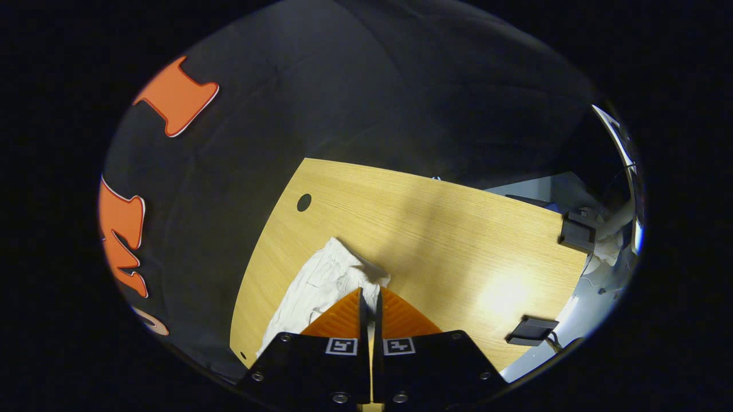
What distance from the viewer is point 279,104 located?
1.451 feet

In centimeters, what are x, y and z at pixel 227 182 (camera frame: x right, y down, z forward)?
(-42.0, -9.5, 42.7)

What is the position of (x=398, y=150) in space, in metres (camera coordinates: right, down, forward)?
(0.126, -0.280, 0.710)

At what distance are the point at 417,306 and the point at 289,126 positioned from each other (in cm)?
64.2

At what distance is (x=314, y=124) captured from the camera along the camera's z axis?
528 millimetres

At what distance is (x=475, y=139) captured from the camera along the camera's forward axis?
0.673m

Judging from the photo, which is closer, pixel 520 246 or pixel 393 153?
pixel 520 246

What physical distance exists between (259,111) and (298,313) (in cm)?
64.1

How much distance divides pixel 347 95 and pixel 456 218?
53.7cm

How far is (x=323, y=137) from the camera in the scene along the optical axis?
22.61 inches

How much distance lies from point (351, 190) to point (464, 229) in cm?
25.3

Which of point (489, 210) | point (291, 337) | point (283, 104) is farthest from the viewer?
point (283, 104)

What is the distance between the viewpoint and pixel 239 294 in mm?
457

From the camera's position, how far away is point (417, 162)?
30.88 inches

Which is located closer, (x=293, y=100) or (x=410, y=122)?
(x=293, y=100)

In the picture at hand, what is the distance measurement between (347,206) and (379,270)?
0.172 m

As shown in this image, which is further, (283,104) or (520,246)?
(283,104)

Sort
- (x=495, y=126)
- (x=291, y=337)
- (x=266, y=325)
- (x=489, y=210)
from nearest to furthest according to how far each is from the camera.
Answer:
(x=291, y=337) → (x=489, y=210) → (x=266, y=325) → (x=495, y=126)

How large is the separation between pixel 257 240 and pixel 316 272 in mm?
333

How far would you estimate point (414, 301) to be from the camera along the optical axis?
0.789 feet

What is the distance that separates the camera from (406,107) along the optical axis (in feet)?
1.850

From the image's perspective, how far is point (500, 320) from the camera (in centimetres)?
16.3

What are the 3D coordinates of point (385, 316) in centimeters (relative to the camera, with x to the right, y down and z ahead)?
(1.1, 7.4, 9.5)
